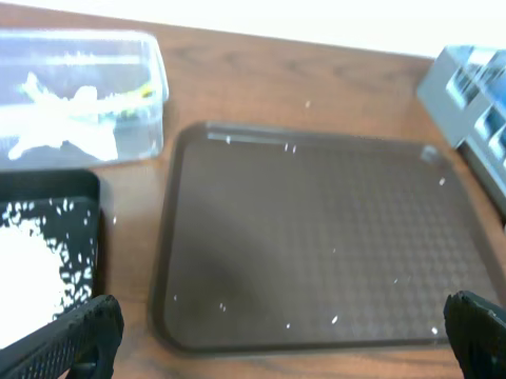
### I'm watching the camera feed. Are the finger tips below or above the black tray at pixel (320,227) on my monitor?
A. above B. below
B

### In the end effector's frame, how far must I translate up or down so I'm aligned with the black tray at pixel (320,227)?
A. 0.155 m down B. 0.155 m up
A

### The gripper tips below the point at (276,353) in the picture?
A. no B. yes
A

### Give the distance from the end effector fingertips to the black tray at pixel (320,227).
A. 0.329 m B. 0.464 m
A

